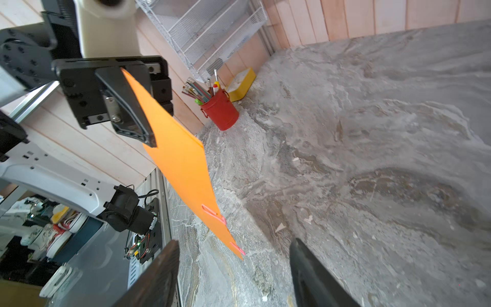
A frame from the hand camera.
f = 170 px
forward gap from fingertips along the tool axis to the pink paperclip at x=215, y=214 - 1.8 inches
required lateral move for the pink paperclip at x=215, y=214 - Left
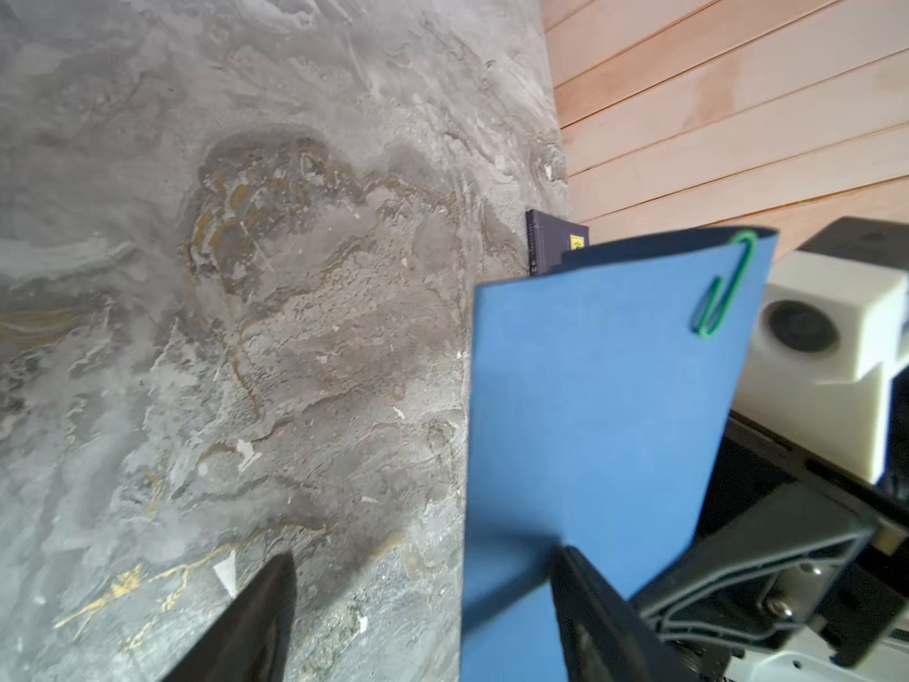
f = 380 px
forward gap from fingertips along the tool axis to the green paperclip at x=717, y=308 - 0.7 inches
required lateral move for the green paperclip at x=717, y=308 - Right
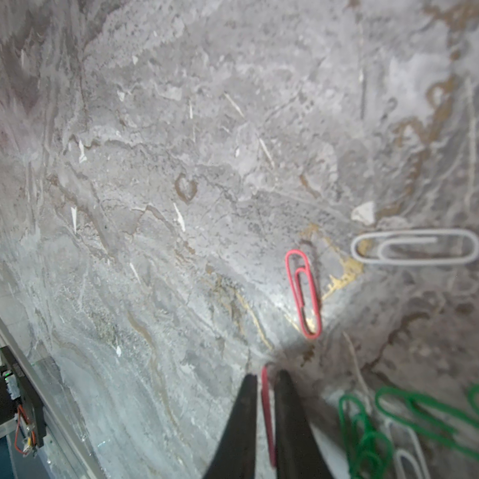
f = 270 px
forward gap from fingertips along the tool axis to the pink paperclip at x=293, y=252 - 0.5 inches
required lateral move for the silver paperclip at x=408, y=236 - Right
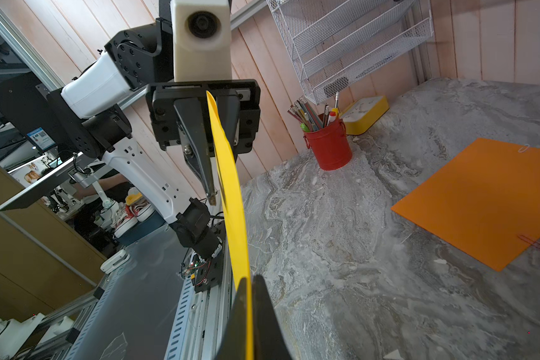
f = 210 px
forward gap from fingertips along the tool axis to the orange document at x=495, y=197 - 7.8 inches
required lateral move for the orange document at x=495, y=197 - Right
